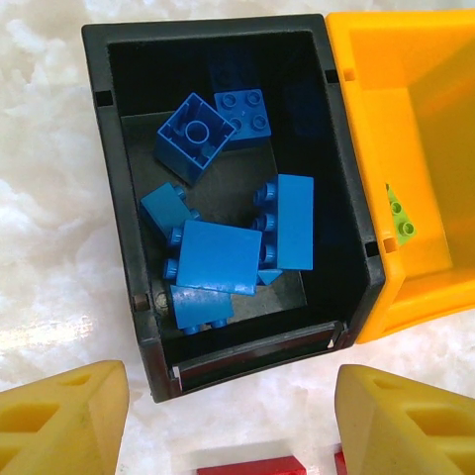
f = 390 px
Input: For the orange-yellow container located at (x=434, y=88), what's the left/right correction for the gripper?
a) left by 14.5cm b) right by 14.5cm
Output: b
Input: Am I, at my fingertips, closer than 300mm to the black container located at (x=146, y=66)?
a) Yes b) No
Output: a
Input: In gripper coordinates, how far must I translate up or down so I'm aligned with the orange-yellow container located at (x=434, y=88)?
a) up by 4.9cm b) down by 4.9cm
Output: a
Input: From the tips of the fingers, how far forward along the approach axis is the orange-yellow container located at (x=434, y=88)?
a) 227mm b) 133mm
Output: a
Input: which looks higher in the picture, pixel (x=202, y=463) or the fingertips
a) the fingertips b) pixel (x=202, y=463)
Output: a
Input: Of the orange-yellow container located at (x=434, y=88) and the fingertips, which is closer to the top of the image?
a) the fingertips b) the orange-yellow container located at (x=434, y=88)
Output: b
